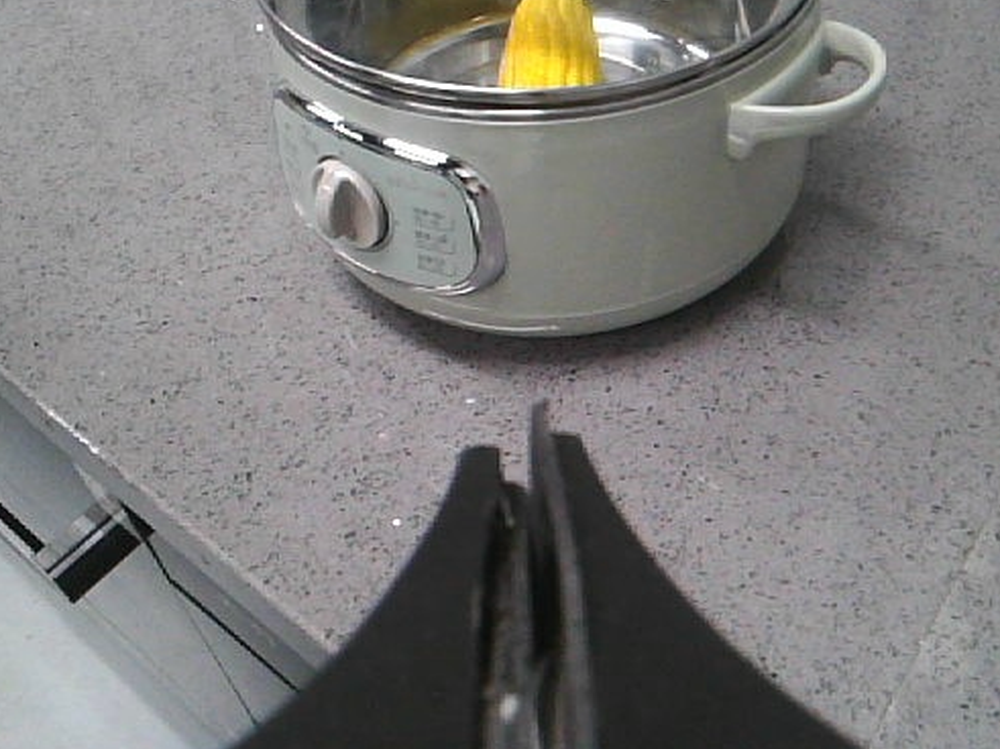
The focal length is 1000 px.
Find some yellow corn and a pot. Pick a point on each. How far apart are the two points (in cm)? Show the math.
Yellow corn: at (550, 37), depth ~ 46.8 cm
Pot: at (591, 206), depth ~ 37.4 cm
Offset in the image plane ~ 8.3 cm
Depth offset = 46.8 - 37.4 = 9.4 cm
Total distance = sqrt(offset in the image plane**2 + depth offset**2) = sqrt(8.3**2 + 9.4**2) = 12.5 cm
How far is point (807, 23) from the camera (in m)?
0.387
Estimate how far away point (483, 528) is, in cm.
9.2
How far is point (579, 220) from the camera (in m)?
0.378
